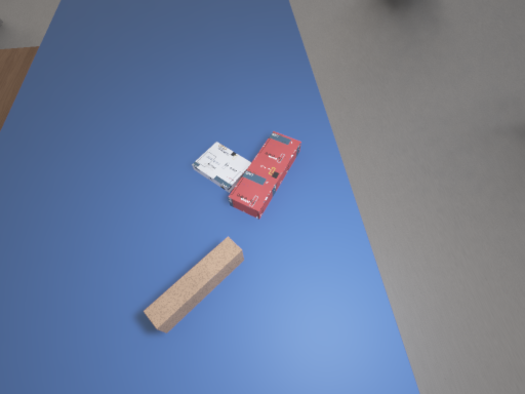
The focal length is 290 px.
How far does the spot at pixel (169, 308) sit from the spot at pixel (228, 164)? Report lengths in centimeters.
41.0
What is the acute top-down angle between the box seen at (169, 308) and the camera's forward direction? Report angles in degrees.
46
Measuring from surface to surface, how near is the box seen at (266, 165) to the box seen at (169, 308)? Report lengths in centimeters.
10.1
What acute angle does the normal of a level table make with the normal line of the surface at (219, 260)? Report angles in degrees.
1
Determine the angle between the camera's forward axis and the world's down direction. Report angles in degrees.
31
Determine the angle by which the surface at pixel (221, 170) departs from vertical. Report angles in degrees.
90
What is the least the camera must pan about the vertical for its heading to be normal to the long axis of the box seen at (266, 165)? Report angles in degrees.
62
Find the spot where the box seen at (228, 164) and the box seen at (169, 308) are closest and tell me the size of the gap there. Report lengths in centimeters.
16.1
